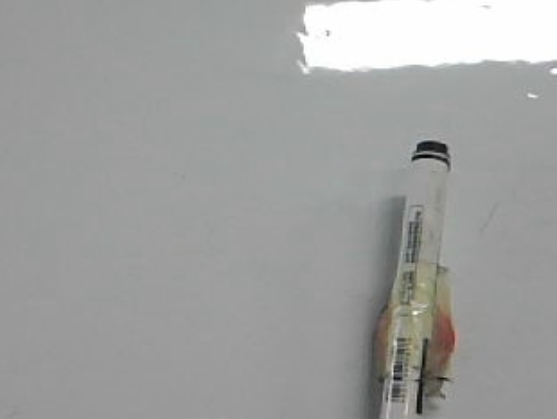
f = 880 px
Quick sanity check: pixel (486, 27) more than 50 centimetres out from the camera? nope
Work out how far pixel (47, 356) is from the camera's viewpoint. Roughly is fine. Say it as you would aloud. thirty-four centimetres
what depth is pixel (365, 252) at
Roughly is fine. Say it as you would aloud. thirty-six centimetres
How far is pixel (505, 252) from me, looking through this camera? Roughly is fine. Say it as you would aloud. thirty-seven centimetres
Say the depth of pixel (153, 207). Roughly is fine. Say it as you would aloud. thirty-seven centimetres
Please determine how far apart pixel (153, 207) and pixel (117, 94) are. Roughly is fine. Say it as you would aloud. six centimetres
